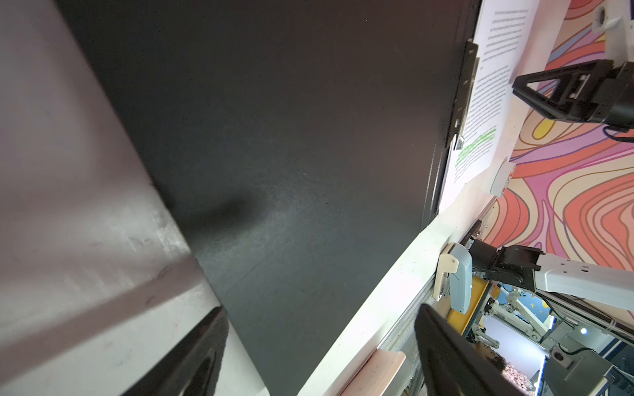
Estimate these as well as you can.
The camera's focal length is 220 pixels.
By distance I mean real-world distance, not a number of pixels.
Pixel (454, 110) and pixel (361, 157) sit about 14.9 cm from each other.
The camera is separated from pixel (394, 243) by 23.1 cm.
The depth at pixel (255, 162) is 9.2 cm.
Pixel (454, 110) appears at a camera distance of 22.1 cm.
